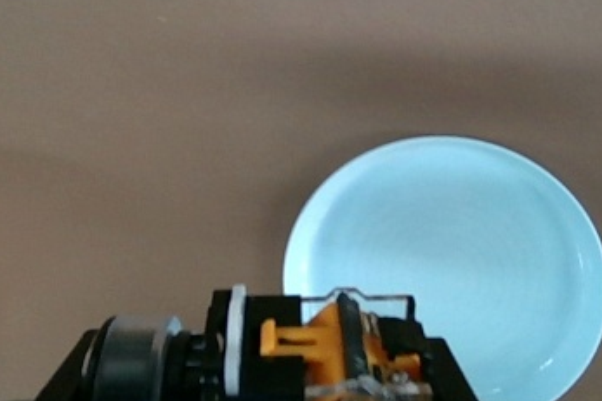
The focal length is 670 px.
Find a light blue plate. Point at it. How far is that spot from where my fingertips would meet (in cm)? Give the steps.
Where the fingertips would meet: pixel (272, 364), depth ≈ 16.4 cm
Light blue plate: pixel (453, 221), depth ≈ 39.4 cm
Forward = object depth - fingertip depth = 39.4 - 16.4 = 23.0 cm
Right of the fingertips ≈ 9.1 cm
Down from the fingertips ≈ 0.0 cm
Straight-line distance = √(forward² + right² + down²) = √(23.0² + 9.1² + 0.0²) = 24.7 cm
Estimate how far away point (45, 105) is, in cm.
42.3
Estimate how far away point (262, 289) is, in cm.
42.6
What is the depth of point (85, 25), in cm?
40.8
